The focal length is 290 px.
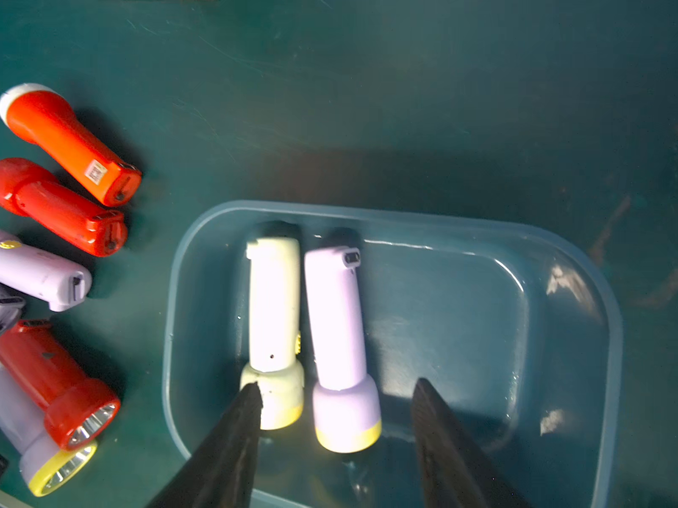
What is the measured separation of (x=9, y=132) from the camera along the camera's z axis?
277 mm

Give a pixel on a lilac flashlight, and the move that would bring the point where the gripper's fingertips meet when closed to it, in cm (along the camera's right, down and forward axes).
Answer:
(335, 316), offset (0.1, -0.9, 9.3)

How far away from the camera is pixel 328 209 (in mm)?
164

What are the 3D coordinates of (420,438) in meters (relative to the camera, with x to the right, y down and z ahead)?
(0.025, 0.053, 0.092)

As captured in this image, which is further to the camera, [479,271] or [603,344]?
[479,271]

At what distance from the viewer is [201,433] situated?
0.191 m

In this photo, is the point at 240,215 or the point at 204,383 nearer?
the point at 240,215

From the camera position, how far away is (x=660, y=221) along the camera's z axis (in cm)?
19.6

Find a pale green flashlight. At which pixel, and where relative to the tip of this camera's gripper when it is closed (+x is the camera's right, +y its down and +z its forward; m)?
(276, 307), offset (-0.041, -0.012, 0.103)

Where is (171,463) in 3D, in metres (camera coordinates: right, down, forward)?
(-0.153, 0.178, 0.261)

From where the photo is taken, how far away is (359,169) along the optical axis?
0.737 ft

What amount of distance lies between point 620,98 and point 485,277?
5.63 inches

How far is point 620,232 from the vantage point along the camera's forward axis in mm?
200

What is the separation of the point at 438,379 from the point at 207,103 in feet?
0.934

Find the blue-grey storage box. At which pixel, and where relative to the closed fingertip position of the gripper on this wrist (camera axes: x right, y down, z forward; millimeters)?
(609,307), offset (130, -23, 43)

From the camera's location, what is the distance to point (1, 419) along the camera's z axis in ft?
0.806

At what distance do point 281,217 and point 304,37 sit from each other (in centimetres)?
15.6

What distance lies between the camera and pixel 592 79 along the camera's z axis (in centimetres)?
19.9

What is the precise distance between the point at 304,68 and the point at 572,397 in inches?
10.77

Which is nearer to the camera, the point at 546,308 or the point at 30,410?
the point at 546,308
